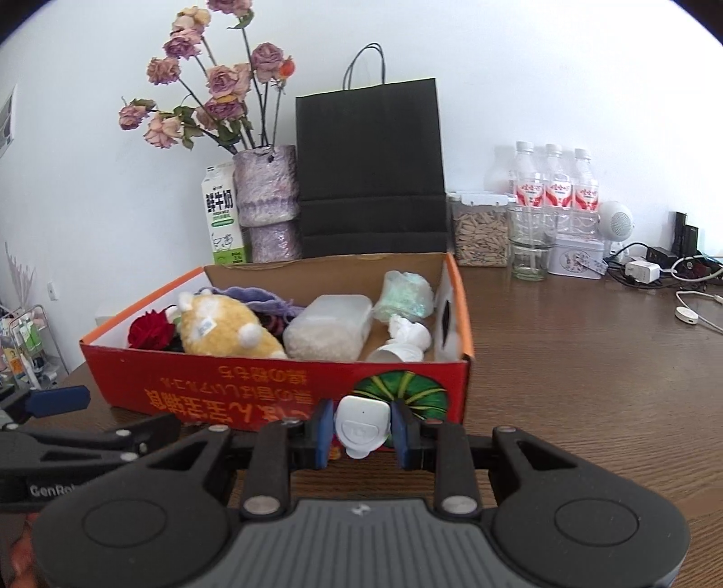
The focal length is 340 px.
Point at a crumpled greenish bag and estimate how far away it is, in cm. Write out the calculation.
Location: (405, 294)
Edges: (379, 296), (434, 296)
Size in the image = 434 − 379 = 55 px
Physical size ≈ 5.6 cm
Distance from the camera = focal length × physical size ÷ size in the image = 340 × 5.6 ÷ 55 = 34.6 cm
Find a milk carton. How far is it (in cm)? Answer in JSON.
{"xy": [224, 217], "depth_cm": 62.9}
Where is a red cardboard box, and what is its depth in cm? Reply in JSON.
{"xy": [271, 385], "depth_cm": 19.4}
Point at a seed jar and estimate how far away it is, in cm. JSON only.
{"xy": [479, 231], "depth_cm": 52.6}
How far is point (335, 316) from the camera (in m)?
0.30
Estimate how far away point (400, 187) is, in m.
0.52
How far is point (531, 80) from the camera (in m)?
0.46
